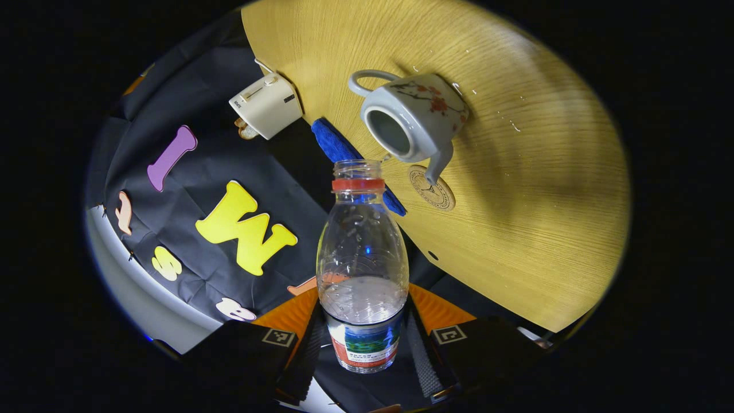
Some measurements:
Looking at the round coaster at [433, 189] and the lidless grey teapot at [416, 117], the camera sits closer to the lidless grey teapot.
The real-world distance between the round coaster at [433, 189] and the surface at [283, 254] is approximately 56 centimeters.
The distance from the lidless grey teapot at [416, 117] to the surface at [385, 333] is 17 centimeters.
The distance between the lens and the surface at [232, 128] is 43 centimeters.
